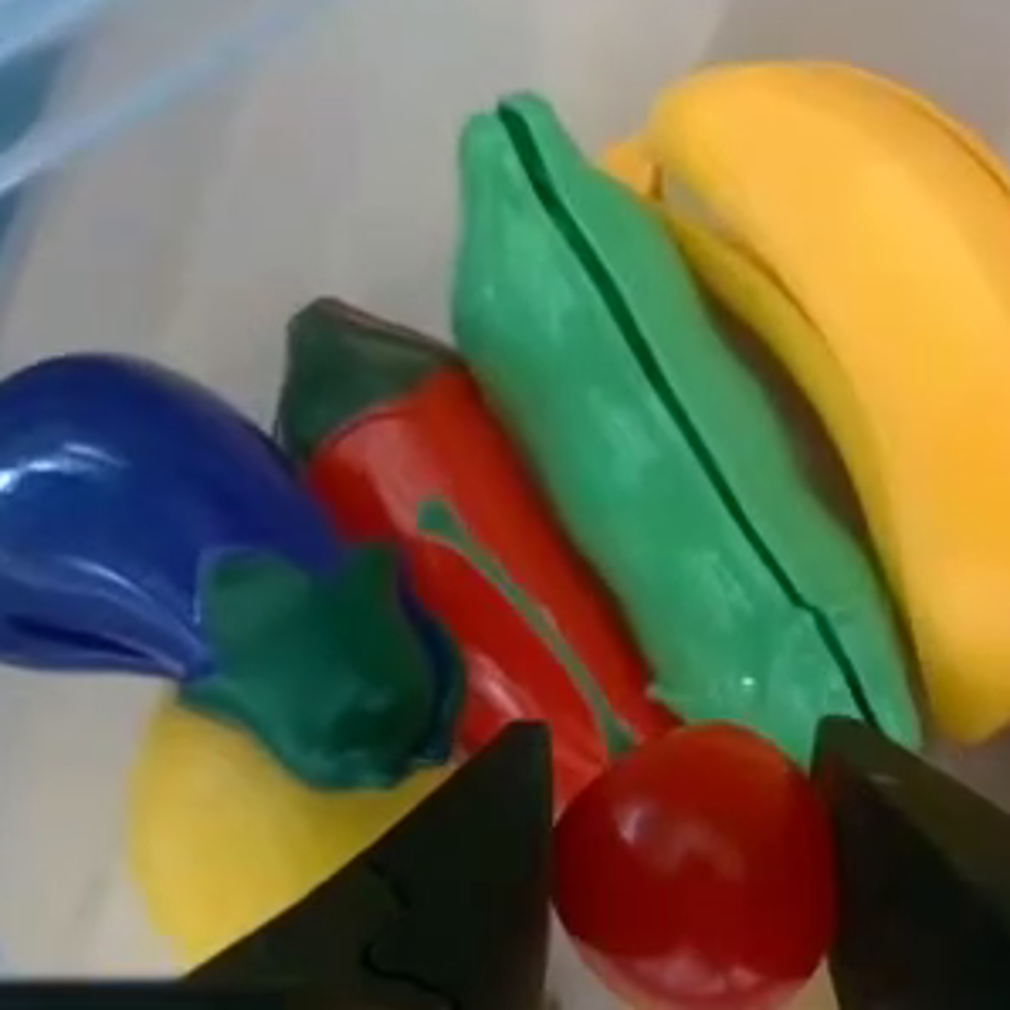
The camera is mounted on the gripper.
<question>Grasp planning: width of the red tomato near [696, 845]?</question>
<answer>around 0.023 metres</answer>
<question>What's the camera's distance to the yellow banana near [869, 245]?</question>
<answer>around 0.121 metres</answer>
